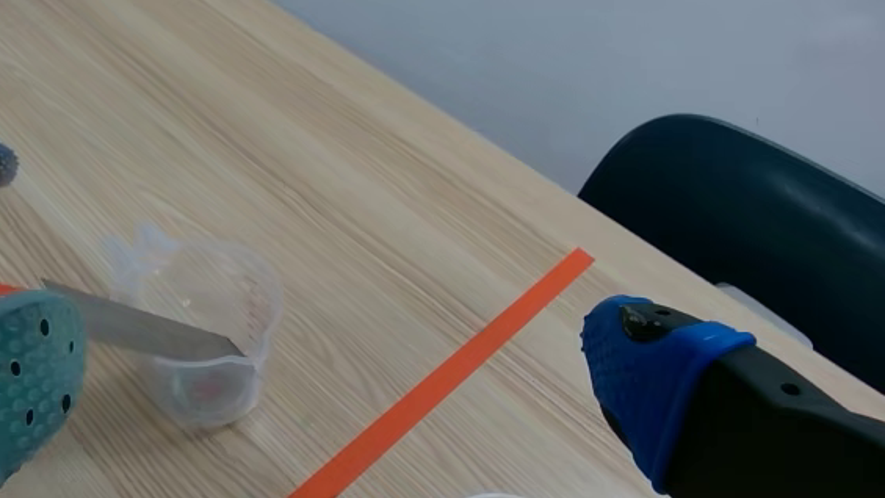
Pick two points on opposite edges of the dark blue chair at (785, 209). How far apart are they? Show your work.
Physical span: about 13.2 cm
Edge pixels: (736, 286), (815, 164)
Apparent span = sqrt((815 - 736)^2 + (286 - 164)^2) = 145 px
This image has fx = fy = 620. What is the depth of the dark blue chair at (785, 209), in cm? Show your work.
Distance = focal length * physical span / apparent span = 620 * 13.2 / 145 = 56.4 cm
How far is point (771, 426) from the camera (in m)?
0.074
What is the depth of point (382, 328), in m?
0.462
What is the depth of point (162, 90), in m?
0.616
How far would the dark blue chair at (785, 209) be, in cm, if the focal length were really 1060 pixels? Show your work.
Distance = focal length * physical span / apparent span = 1060 * 13.2 / 145 = 96.5 cm
